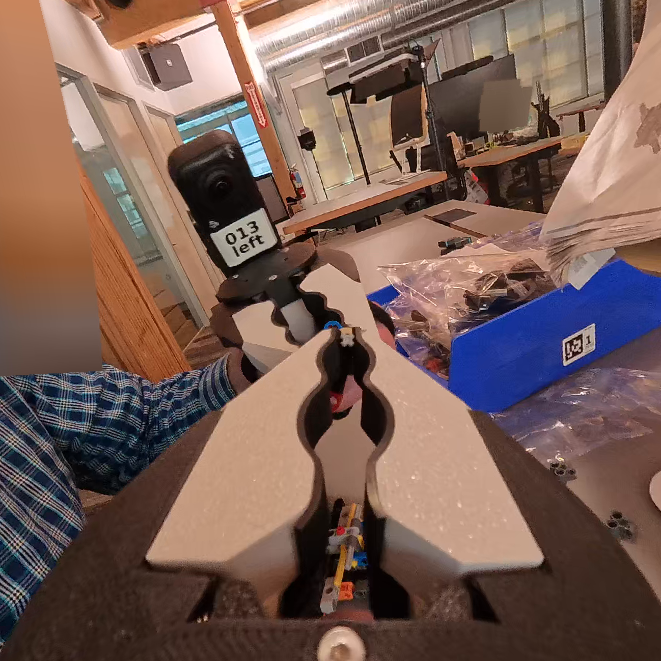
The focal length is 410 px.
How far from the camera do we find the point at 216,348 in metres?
3.711

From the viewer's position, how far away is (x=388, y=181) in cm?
238.1

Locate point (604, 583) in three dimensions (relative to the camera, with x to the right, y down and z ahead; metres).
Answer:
(0.041, 0.038, 0.056)

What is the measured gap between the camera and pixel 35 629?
0.053 meters

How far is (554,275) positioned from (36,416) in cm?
44.8

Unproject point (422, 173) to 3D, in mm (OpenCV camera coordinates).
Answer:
(477, -778, 2151)

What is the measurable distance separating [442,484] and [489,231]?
3.587ft

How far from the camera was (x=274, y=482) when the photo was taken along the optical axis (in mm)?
75

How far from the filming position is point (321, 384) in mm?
102

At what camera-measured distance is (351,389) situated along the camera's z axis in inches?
10.40

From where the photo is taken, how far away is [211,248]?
0.927ft

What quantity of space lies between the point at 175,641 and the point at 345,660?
0.84 inches

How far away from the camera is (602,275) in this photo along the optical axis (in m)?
0.366

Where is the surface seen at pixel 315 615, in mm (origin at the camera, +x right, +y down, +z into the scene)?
(-9, 187, 251)

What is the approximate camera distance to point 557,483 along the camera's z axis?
0.073 meters

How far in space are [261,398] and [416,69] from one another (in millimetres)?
2097
